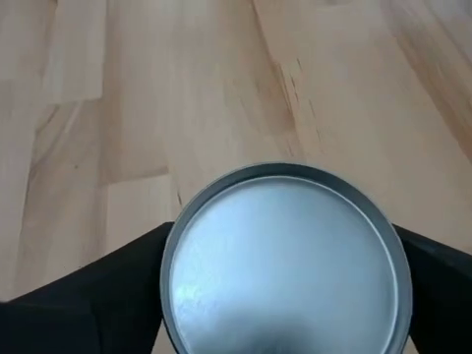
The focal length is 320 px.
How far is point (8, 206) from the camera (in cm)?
20.2
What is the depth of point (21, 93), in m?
0.247
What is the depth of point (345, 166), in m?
0.217
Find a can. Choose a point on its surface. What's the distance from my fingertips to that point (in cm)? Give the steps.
Where the fingertips would meet: pixel (283, 233), depth ≈ 10.9 cm
Can: pixel (285, 276), depth ≈ 8.7 cm
Ahead = object depth − fingertip depth = 8.7 − 10.9 = -2.2 cm
Right of the fingertips ≈ -0.2 cm
Down from the fingertips ≈ 0.8 cm
Straight-line distance = √(ahead² + right² + down²) = √((-2.2)² + (-0.2)² + 0.8²) = 2.3 cm
